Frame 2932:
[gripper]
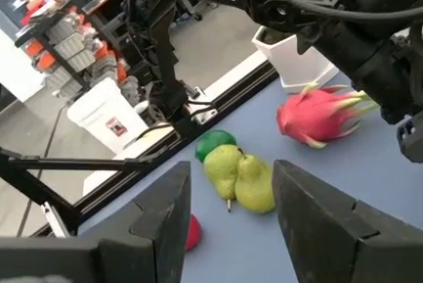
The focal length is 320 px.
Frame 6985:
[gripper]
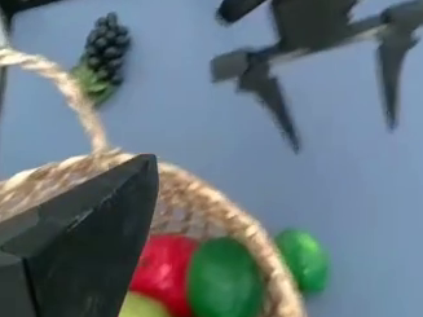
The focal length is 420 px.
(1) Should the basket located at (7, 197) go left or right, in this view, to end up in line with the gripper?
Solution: Right.
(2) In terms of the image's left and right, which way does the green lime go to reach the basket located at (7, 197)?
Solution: Left.
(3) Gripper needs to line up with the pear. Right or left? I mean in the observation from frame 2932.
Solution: Right.
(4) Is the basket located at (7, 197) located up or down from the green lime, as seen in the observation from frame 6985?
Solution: Up.
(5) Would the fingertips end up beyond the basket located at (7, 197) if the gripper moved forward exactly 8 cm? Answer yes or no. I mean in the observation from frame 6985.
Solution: No.
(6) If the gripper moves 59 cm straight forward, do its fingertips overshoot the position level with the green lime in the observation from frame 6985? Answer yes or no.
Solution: Yes.
